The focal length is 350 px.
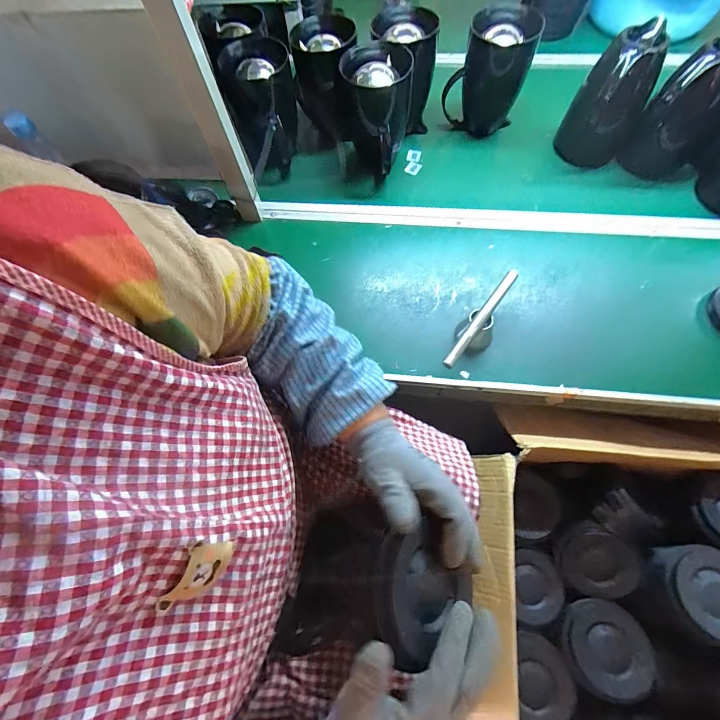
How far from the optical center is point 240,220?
72.4 cm

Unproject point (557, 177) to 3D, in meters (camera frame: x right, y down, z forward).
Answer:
(0.419, -0.388, 0.749)

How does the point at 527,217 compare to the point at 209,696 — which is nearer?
the point at 209,696

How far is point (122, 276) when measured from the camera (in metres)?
0.21

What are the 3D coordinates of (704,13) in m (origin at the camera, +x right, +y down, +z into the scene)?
(0.843, -0.848, 0.862)

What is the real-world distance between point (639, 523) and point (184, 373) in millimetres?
690

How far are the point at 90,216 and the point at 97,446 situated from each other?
0.13 metres

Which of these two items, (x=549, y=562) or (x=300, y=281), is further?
(x=549, y=562)

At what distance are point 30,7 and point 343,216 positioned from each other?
533 mm

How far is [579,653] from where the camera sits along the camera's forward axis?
544mm

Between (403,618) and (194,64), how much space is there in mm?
694

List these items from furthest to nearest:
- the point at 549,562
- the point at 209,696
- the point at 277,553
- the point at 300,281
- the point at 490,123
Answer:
the point at 490,123 → the point at 549,562 → the point at 300,281 → the point at 277,553 → the point at 209,696

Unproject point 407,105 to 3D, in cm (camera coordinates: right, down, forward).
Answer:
(9.1, -48.6, 67.2)

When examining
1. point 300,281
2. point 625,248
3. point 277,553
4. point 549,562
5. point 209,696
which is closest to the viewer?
point 209,696

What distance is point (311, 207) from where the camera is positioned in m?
0.73

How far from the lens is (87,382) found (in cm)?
19.0

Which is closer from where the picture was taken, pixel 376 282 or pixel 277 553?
pixel 277 553

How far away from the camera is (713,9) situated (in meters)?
0.87

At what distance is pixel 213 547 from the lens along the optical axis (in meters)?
0.22

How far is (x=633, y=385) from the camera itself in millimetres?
587

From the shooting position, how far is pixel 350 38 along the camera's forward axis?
0.67 metres

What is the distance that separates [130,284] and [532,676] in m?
0.73

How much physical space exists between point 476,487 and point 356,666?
0.23 meters
